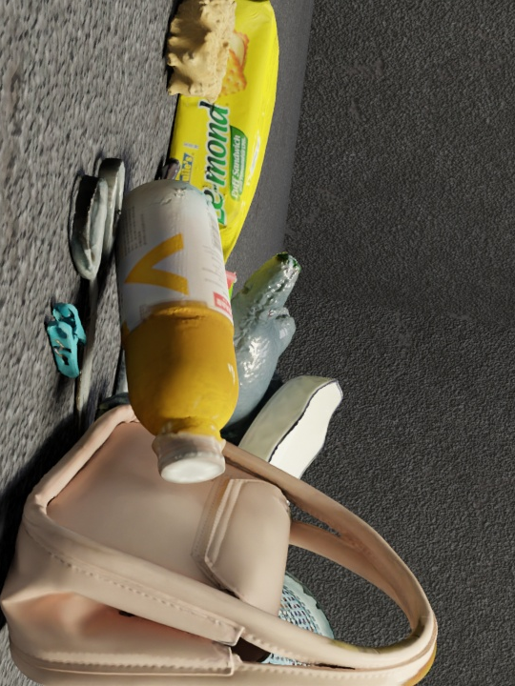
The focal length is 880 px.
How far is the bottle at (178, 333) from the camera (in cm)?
52.5
